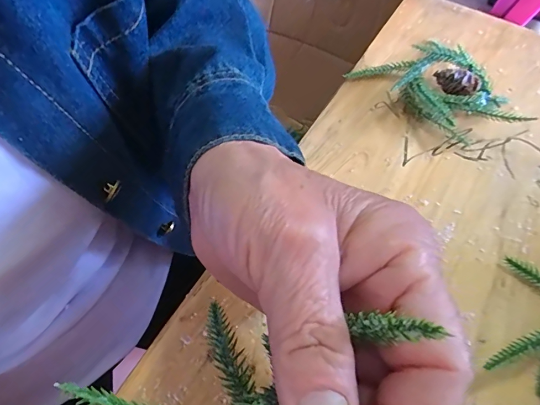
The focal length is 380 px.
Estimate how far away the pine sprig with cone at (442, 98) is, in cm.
32.6
